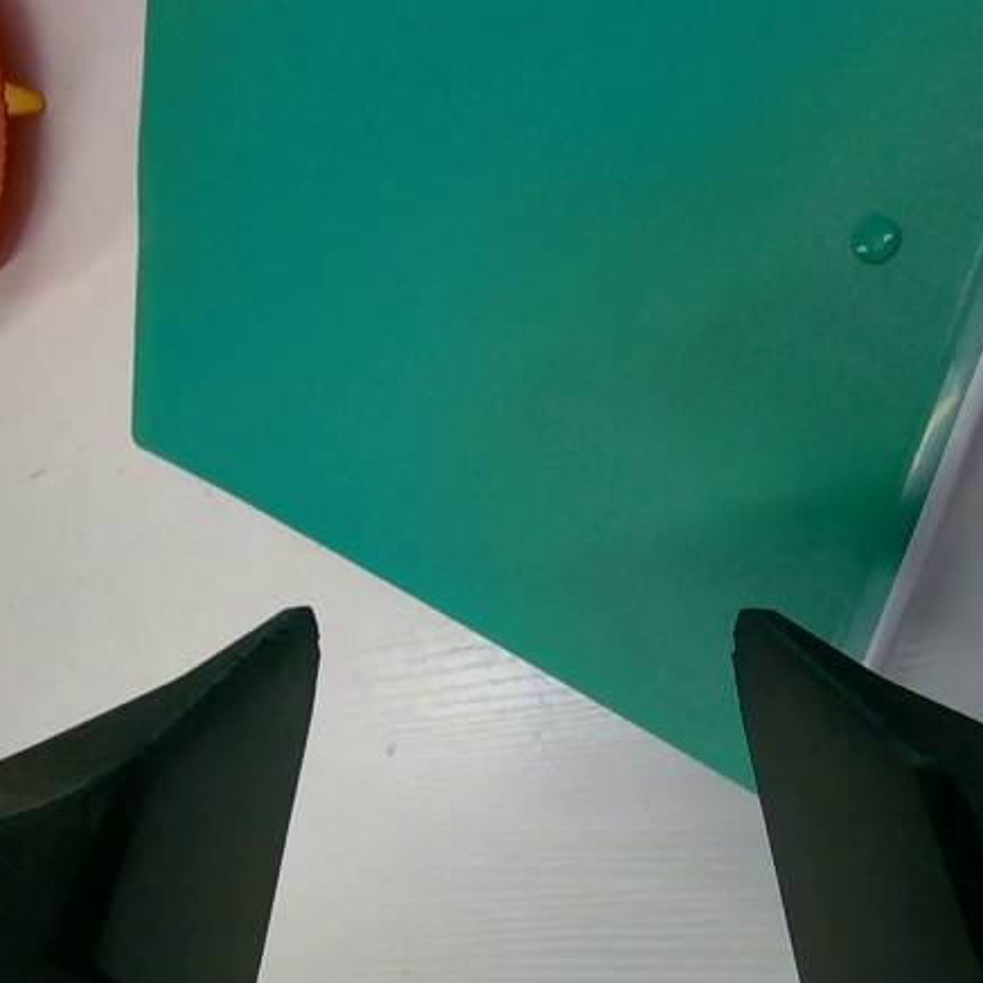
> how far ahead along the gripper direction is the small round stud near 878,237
56 millimeters
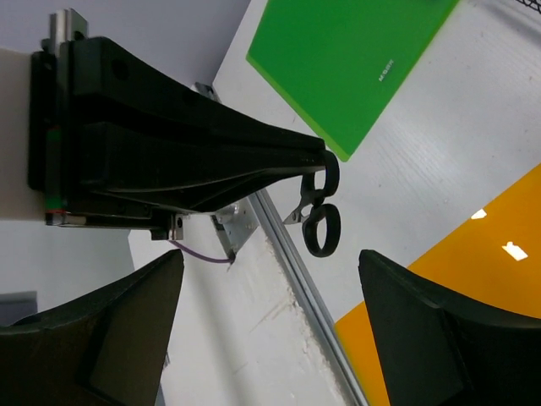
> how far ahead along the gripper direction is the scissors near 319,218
36 millimeters
